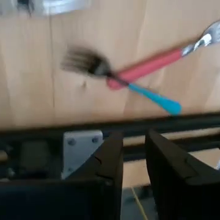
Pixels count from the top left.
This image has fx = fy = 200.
- For alignment with the crossed pink fork at (163, 60), how much vertical motion in the tool frame does the gripper need?
- 27 mm up
- How far forward must the end effector still travel before its fingertips draw even with the crossed pink fork at (163, 60)?
- 147 mm
- Tell me which way, left or right, the TCP should go for the crossed pink fork at (163, 60).
- right
